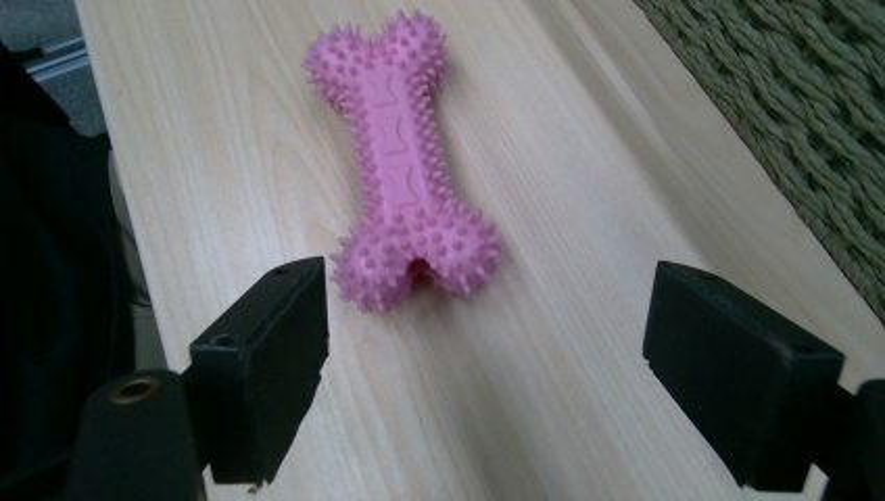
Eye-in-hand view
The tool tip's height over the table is 6.0 cm.
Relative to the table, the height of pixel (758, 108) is 1.7 cm.
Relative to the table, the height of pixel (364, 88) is 2.8 cm.
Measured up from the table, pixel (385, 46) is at 2.7 cm.
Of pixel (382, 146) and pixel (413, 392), pixel (382, 146) is higher.
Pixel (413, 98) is 2.6 cm above the table.
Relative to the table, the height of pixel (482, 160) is 0.0 cm.
